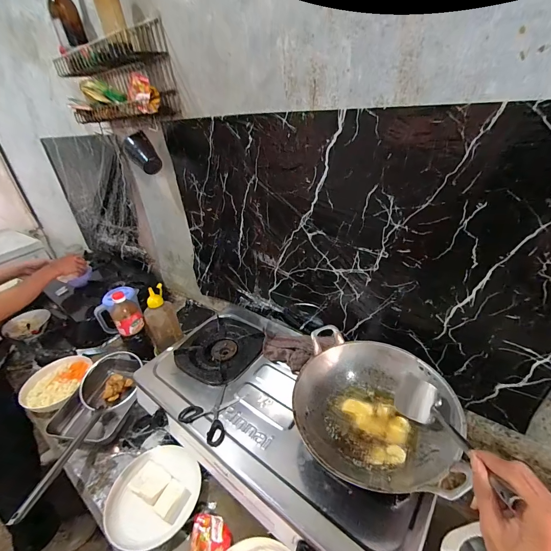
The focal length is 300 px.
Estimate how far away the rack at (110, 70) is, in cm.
78.0
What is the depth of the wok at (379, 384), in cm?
56.2
